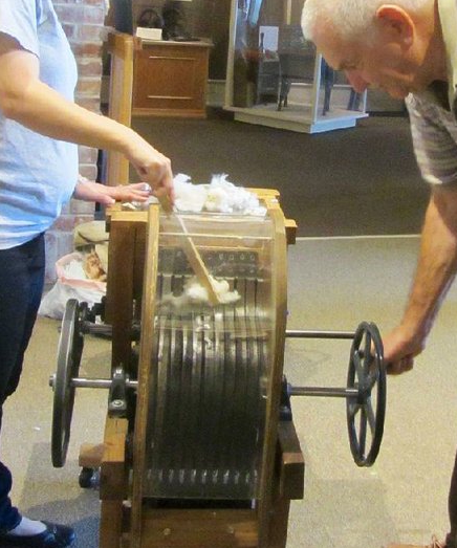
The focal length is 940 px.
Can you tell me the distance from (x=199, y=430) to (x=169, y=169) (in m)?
0.48

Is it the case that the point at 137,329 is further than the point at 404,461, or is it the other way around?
the point at 404,461

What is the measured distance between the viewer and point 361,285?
4.32m

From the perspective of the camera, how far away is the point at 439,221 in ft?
6.28

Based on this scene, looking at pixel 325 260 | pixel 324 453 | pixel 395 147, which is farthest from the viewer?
pixel 395 147

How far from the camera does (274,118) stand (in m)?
8.76

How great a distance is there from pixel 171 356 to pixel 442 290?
2.07 feet

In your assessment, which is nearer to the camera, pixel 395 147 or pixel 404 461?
pixel 404 461

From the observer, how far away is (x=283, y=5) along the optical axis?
8.87 metres

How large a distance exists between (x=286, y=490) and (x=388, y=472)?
1064mm

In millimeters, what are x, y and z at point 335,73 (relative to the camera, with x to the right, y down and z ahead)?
(1040, -1940, 8969)

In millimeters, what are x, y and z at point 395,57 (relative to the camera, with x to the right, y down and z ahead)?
(281, -365, 1549)

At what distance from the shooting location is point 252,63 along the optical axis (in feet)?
29.4

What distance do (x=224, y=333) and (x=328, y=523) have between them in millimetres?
946

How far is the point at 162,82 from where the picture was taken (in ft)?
29.5

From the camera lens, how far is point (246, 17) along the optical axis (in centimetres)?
906

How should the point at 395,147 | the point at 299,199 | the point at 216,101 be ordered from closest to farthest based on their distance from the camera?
1. the point at 299,199
2. the point at 395,147
3. the point at 216,101

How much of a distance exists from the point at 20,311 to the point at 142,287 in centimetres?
30

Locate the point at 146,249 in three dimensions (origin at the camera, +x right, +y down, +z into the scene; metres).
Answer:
(-0.15, -0.04, 1.73)

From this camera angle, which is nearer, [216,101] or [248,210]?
[248,210]

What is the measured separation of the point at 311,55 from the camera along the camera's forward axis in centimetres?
871

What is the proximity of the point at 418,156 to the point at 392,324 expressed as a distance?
6.54 feet

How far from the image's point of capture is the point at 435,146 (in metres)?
1.84
